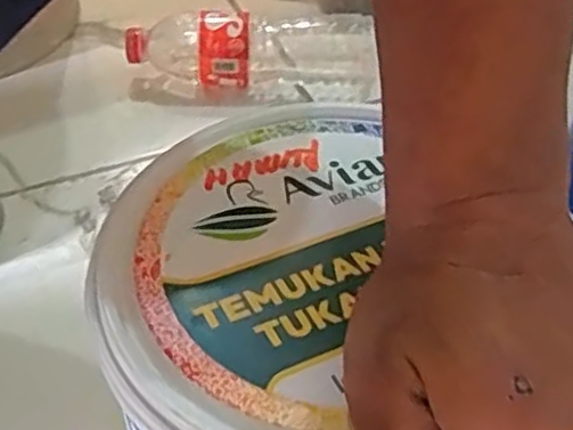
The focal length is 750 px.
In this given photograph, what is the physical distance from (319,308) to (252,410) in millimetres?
43

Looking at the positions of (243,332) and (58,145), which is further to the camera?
(58,145)

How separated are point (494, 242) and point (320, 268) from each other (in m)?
0.077

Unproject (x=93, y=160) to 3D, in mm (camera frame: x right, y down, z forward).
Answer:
(-156, -45, 622)

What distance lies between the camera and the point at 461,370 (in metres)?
0.179

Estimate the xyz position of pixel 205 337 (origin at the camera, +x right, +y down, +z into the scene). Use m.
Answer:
(-0.025, 0.038, 0.240)

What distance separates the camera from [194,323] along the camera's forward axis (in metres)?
0.244

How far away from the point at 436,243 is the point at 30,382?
327 millimetres

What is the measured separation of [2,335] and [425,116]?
0.353 m

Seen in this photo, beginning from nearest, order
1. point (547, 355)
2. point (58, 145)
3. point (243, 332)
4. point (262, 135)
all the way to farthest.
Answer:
point (547, 355), point (243, 332), point (262, 135), point (58, 145)

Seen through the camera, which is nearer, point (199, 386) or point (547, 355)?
point (547, 355)

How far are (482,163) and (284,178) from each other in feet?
0.354

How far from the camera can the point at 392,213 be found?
22.2cm

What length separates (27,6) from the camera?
38.4cm

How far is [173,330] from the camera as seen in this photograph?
0.241m

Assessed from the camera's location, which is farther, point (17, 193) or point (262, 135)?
point (17, 193)

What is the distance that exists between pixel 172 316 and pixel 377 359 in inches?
3.09

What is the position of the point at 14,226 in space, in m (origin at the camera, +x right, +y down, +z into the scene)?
(-0.198, 0.008, 0.561)

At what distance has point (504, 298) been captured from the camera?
193 mm

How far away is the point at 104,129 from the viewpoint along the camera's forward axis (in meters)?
0.656

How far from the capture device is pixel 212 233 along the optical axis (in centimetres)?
27.4

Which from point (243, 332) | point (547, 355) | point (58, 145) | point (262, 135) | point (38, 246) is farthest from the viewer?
point (58, 145)

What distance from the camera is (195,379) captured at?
0.229 m
